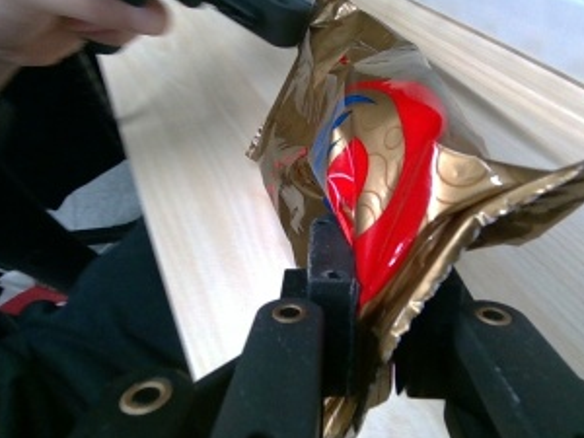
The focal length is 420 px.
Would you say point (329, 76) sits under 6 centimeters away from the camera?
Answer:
no
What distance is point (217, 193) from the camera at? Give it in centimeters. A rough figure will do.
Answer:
25
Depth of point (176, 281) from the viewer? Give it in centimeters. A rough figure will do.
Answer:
23
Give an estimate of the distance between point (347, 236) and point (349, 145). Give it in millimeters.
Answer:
20
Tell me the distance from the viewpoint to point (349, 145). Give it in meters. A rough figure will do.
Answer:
0.09
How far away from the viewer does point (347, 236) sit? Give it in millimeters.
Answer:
88
